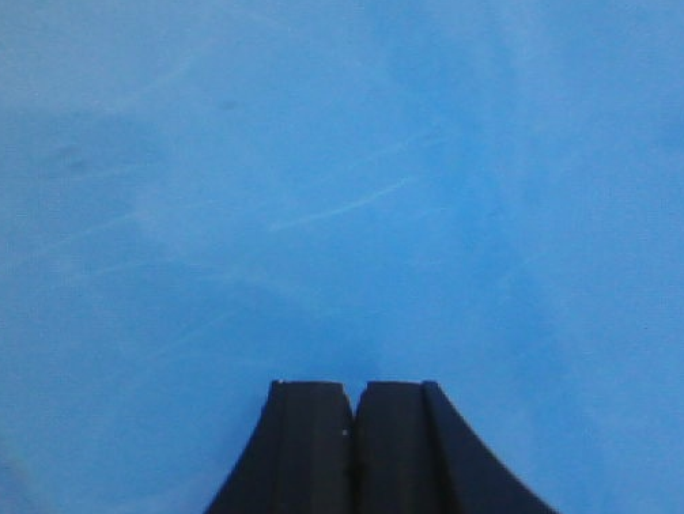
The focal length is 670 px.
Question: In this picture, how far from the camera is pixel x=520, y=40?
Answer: About 15.3 cm

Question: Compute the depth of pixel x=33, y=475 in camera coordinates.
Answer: About 15.2 cm

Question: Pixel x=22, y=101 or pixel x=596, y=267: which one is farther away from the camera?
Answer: Pixel x=596, y=267

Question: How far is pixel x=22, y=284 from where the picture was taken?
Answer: About 14.5 cm

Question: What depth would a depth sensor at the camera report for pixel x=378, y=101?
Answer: About 15.1 cm

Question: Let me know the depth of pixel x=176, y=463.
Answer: About 15.4 cm

